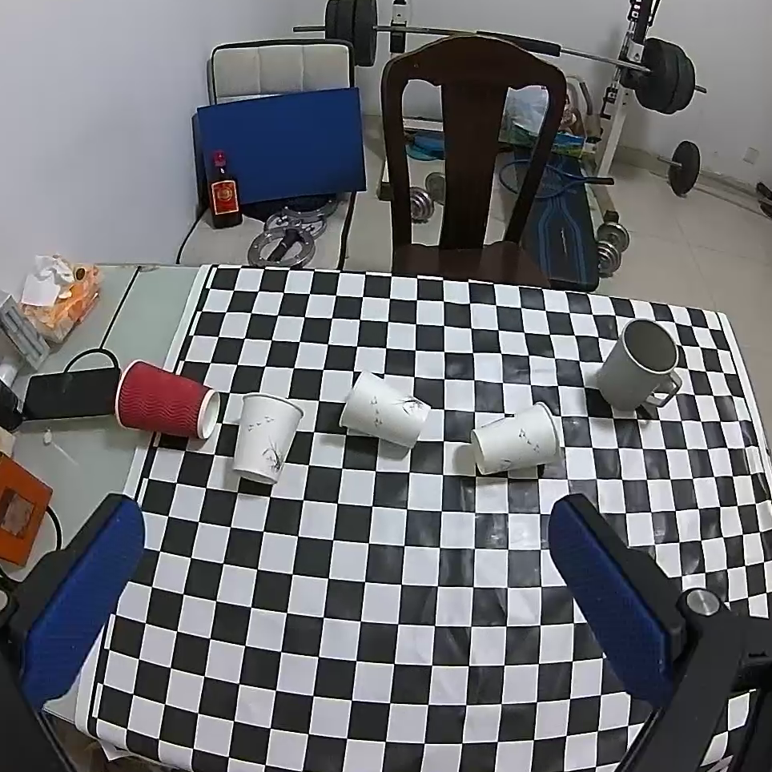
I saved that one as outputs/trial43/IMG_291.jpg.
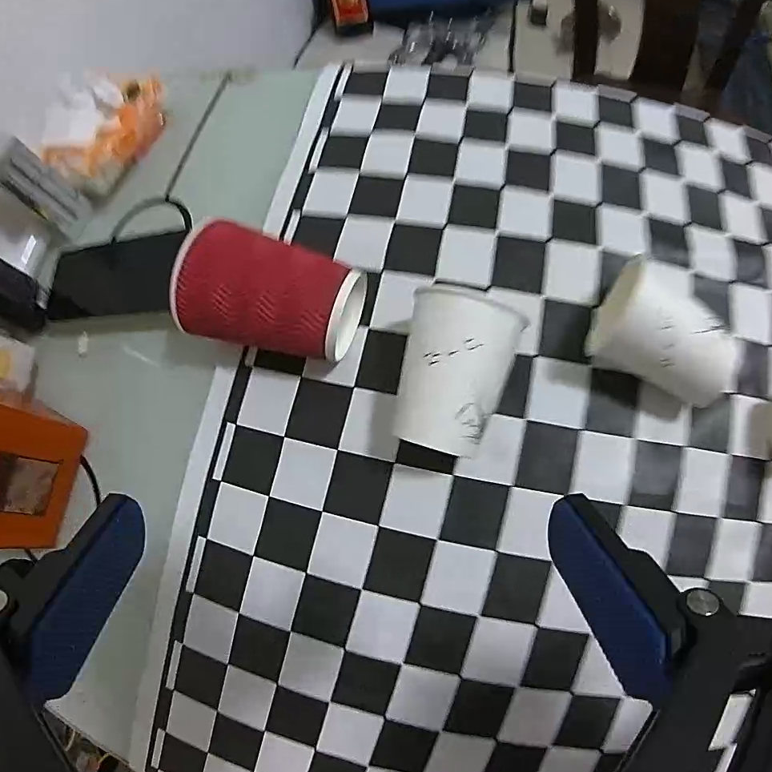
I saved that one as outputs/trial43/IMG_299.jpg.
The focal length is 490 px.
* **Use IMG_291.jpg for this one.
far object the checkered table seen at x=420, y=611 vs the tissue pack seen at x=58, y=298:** the tissue pack
